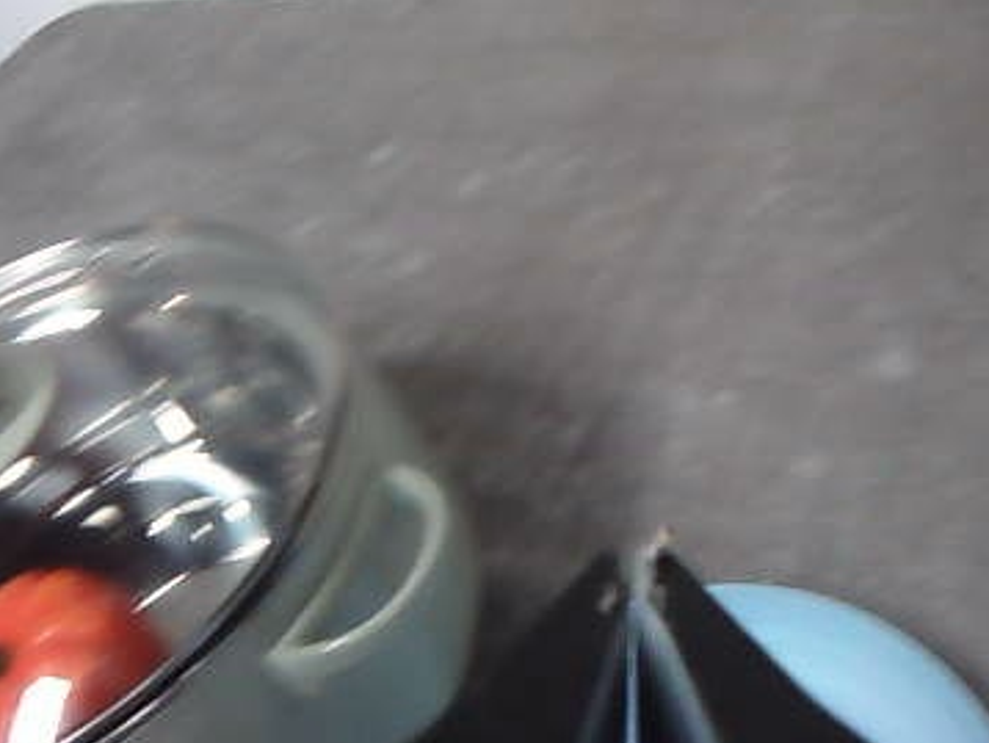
the small orange-red pumpkin located at x=20, y=667 L/R of the fingertips - left
Image up/down needed from the gripper's centerline for the small orange-red pumpkin located at x=20, y=667 - down
approach-axis distance from the gripper tips to the small orange-red pumpkin located at x=20, y=667 - 22.0 cm
